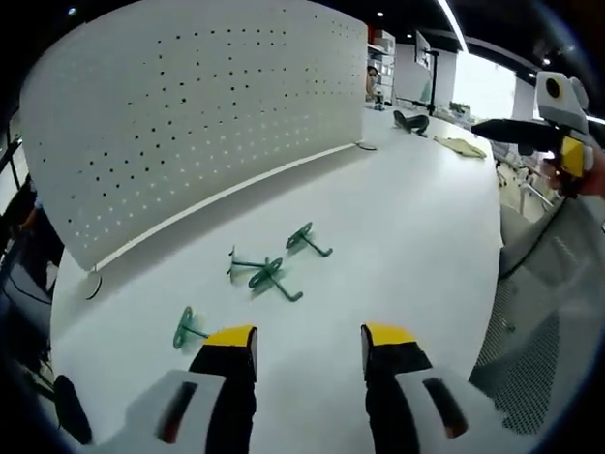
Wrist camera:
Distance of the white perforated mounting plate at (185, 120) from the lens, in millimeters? 227
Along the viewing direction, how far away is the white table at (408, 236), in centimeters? 25.1
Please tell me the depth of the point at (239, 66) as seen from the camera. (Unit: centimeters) 23.0
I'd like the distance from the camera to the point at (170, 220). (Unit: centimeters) 28.5
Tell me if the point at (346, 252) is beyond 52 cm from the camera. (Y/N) N.
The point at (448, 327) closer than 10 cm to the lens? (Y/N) N.
